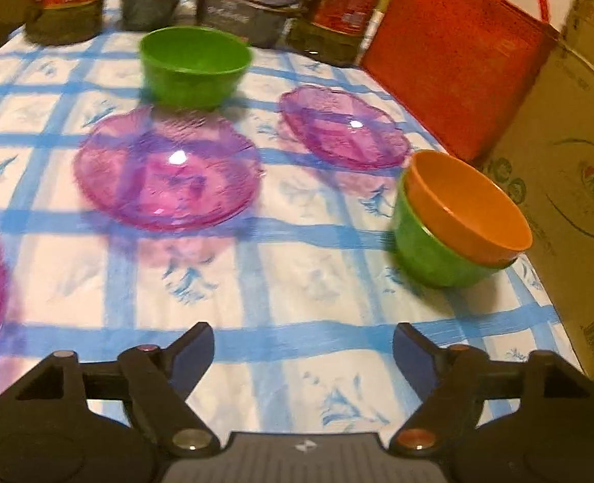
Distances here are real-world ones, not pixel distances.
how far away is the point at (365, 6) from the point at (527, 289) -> About 55.9cm
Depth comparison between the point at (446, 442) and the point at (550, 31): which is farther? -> The point at (550, 31)
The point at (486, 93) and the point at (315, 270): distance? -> About 40.6cm
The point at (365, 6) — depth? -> About 61.1cm
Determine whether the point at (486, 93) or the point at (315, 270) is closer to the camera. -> The point at (315, 270)
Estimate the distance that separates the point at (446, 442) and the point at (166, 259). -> About 28.8cm
